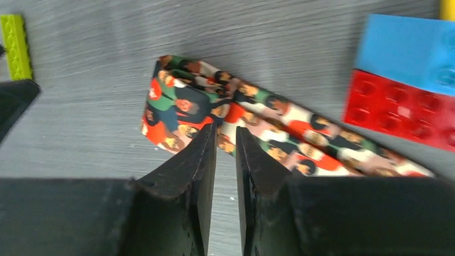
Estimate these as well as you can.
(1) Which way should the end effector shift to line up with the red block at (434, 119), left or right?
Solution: right
